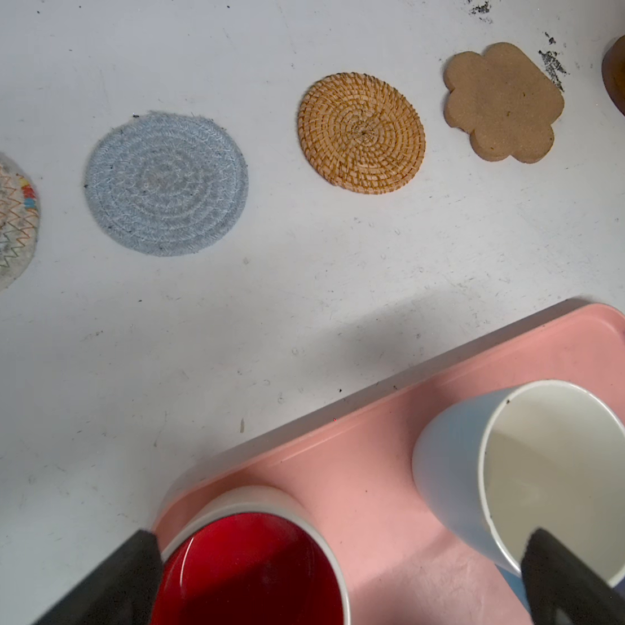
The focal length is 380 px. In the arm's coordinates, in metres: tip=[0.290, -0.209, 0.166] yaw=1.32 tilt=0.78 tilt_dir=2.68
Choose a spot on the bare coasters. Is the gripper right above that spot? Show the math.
Bare coasters: pixel (166, 184)
Where the gripper would land: (287, 490)
Error right in the picture ≈ -0.092 m
Error up in the picture ≈ 0.189 m
Picture right, in the arm's axes = (cos(yaw), sin(yaw)) = (cos(1.32), sin(1.32)) = (0.248, 0.969)
Picture up, in the arm's axes = (-sin(yaw), cos(yaw)) = (-0.969, 0.248)
Move = error right × picture right + error up × picture up = -0.092 × (0.248, 0.969) + 0.189 × (-0.969, 0.248) = (-0.206, -0.042) m
Goal = tip + move = (0.290, -0.209) + (-0.206, -0.042) = (0.084, -0.251) m
Distance to move = √((-0.206)² + (-0.042)²) = 0.210 m
Lined up (within 0.02 m)? 0.210 ≥ 0.02, so no
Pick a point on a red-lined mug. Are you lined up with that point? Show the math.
Red-lined mug: pixel (250, 592)
Where the gripper would land: (287, 490)
Error right in the picture ≈ -0.019 m
Error up in the picture ≈ -0.050 m
Picture right, in the arm's axes = (cos(yaw), sin(yaw)) = (cos(1.32), sin(1.32)) = (0.248, 0.969)
Picture up, in the arm's axes = (-sin(yaw), cos(yaw)) = (-0.969, 0.248)
Move = error right × picture right + error up × picture up = -0.019 × (0.248, 0.969) + (-0.050) × (-0.969, 0.248) = (0.044, -0.031) m
Goal = tip + move = (0.290, -0.209) + (0.044, -0.031) = (0.334, -0.240) m
Distance to move = √(0.044² + (-0.031)²) = 0.054 m
Lined up (within 0.02 m)? 0.054 ≥ 0.02, so no
